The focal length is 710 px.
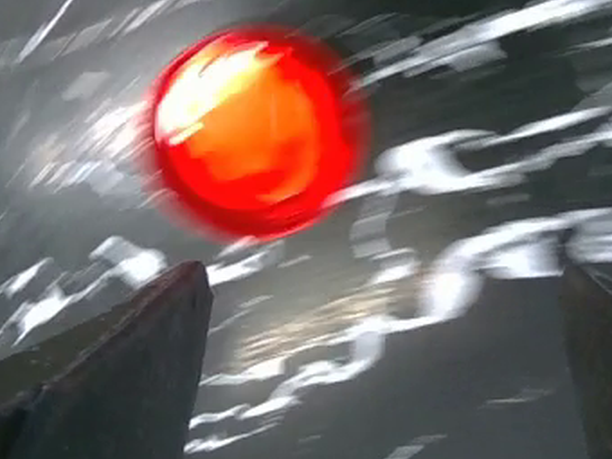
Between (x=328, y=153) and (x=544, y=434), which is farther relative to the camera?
(x=544, y=434)

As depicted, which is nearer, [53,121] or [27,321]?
[53,121]

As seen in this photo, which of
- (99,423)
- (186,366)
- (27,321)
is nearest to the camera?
(99,423)

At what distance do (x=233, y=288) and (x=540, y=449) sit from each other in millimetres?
129

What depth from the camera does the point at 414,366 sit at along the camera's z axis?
0.251 meters

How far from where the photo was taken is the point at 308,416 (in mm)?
261

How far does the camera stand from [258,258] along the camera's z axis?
0.241m

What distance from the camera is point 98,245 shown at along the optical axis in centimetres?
24.3

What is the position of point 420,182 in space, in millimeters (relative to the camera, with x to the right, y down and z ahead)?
(37, -15, 227)

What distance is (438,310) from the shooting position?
0.243 m

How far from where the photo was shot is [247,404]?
261 millimetres

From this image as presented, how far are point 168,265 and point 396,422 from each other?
9.9 centimetres

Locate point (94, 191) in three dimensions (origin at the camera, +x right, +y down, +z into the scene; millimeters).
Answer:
(-68, -13, 237)

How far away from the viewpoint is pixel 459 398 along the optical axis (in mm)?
254

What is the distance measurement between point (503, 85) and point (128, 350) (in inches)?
5.90

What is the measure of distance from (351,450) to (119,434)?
17.2 cm

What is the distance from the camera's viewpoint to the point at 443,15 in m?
0.208

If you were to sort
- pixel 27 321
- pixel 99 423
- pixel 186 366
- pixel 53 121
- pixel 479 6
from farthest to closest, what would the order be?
pixel 27 321
pixel 53 121
pixel 479 6
pixel 186 366
pixel 99 423

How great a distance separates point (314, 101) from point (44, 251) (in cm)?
10.4

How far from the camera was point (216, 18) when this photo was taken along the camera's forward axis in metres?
0.214

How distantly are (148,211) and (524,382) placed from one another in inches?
5.66

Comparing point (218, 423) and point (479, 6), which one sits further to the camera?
point (218, 423)

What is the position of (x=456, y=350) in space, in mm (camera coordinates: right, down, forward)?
(53, 43, 247)
